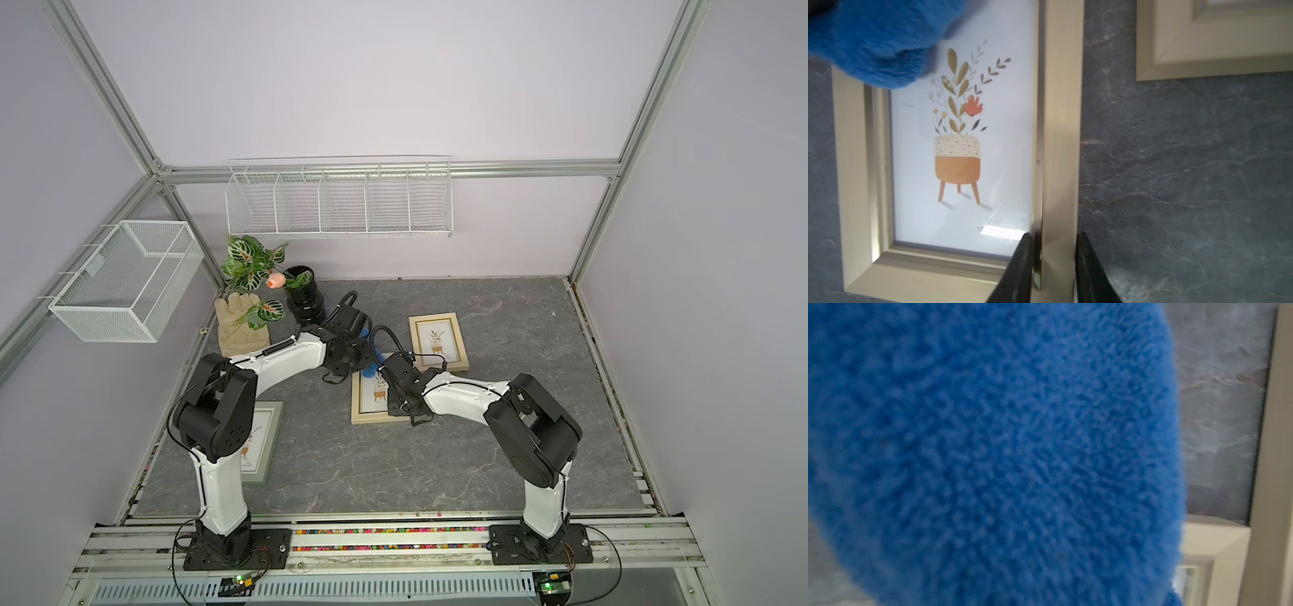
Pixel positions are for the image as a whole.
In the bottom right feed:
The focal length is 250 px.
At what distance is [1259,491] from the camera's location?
0.157 m

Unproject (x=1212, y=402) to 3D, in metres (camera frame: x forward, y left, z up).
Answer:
(0.146, -0.088, 0.026)

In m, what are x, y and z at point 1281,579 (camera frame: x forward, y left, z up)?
(0.145, -0.128, -0.066)

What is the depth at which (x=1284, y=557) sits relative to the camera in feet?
0.476

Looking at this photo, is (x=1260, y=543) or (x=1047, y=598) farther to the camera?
(x=1260, y=543)

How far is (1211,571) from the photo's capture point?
0.121 meters

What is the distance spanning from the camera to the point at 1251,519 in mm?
158

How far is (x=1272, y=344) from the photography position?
0.160 meters

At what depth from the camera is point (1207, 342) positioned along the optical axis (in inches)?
5.64

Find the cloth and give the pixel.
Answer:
[966, 465]

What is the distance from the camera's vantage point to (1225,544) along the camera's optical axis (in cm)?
12.4

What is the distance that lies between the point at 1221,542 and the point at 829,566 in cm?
17.5

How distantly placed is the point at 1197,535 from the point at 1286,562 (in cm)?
7.3

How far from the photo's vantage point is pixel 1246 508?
0.522ft

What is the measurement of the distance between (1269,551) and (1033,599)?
16.6 centimetres

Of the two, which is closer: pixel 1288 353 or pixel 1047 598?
pixel 1047 598
